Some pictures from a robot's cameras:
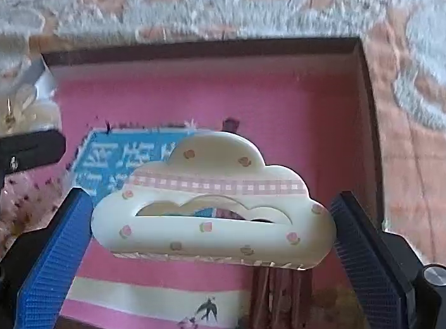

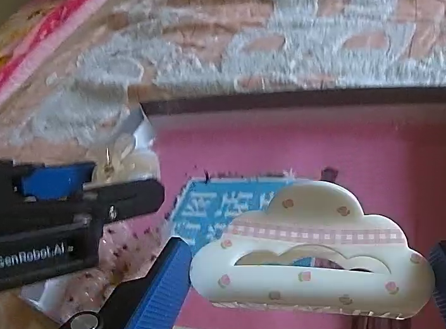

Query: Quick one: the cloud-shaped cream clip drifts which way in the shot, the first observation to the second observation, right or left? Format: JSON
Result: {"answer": "right"}
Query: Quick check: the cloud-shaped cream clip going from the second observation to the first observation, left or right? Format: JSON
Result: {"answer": "left"}
